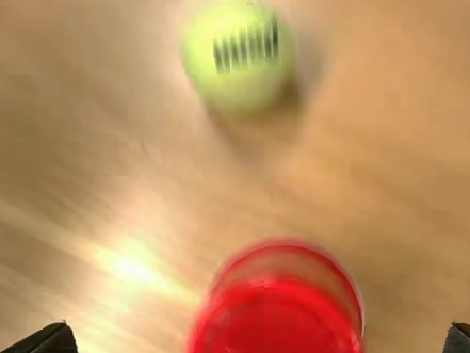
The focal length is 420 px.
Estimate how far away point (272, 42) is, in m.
0.214
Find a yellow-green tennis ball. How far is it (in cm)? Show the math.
Location: (239, 46)
Opposite edges: (183, 54), (294, 54)
Size in pixels = 294 - 183 = 111 px
True size ≈ 6.0 cm
Distance from the camera = focal length · true size / size in pixels = 420 · 6.0 / 111 = 22.7 cm
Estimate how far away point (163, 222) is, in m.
0.262
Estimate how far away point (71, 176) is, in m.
0.272
